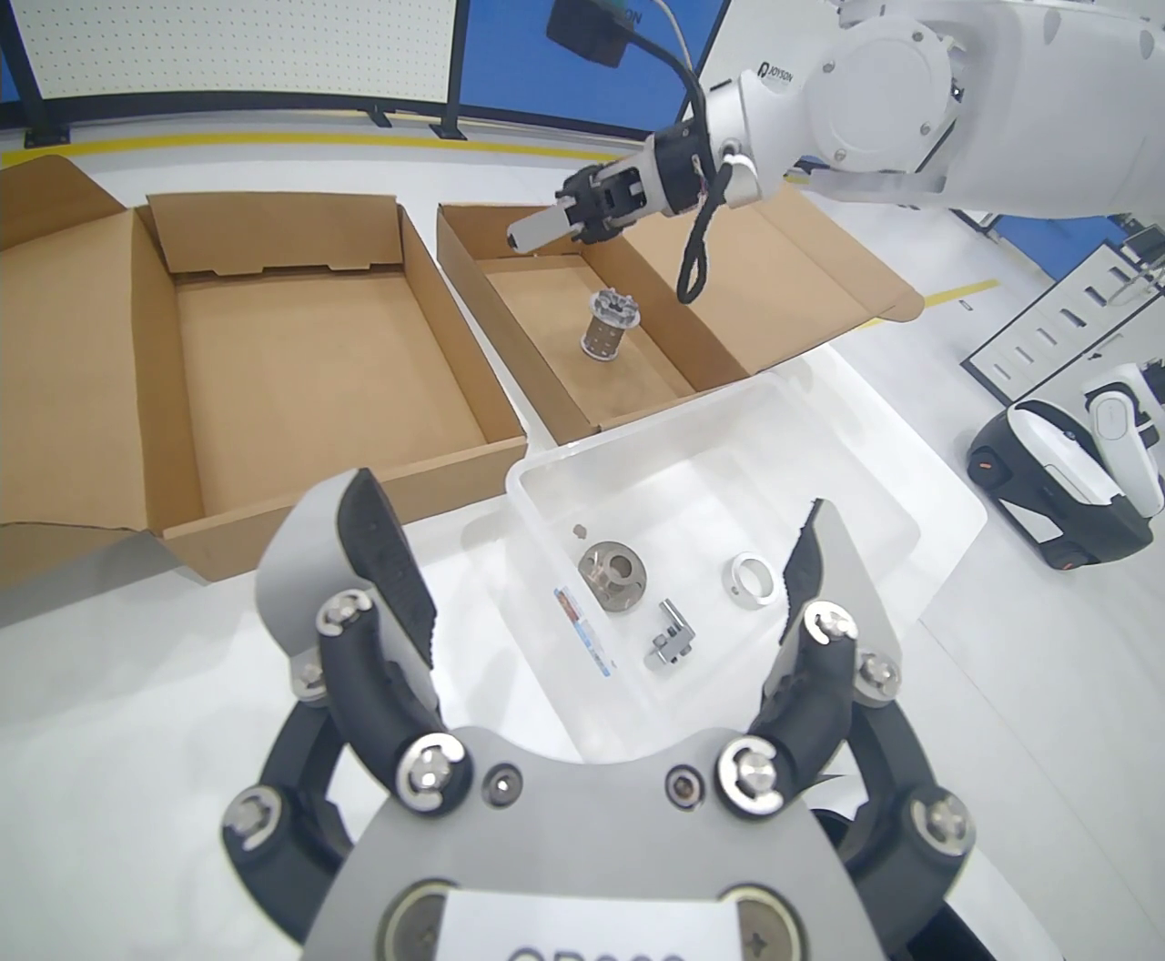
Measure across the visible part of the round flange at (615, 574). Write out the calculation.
Actual size ~ 5.7 cm
Edge pixels: (596, 543), (634, 605)
Apparent size = sqrt((634 - 596)**2 + (605 - 543)**2) = 73 px
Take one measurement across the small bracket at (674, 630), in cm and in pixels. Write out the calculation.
Actual size ~ 4.0 cm
Edge pixels: (668, 663), (679, 611)
Apparent size = sqrt((679 - 668)**2 + (663 - 611)**2) = 53 px
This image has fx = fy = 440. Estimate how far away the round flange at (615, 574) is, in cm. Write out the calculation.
Distance = focal length * actual size / apparent size = 440 * 5.7 / 73 = 34.4 cm
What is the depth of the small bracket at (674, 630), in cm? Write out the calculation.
Distance = focal length * actual size / apparent size = 440 * 4.0 / 53 = 33.2 cm
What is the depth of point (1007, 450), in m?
1.368
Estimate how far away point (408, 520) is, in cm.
32.6
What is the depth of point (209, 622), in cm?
25.6
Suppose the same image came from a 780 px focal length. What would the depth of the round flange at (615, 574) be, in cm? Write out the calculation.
Distance = focal length * actual size / apparent size = 780 * 5.7 / 73 = 60.9 cm
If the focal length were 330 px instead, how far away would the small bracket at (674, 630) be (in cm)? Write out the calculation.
Distance = focal length * actual size / apparent size = 330 * 4.0 / 53 = 24.9 cm
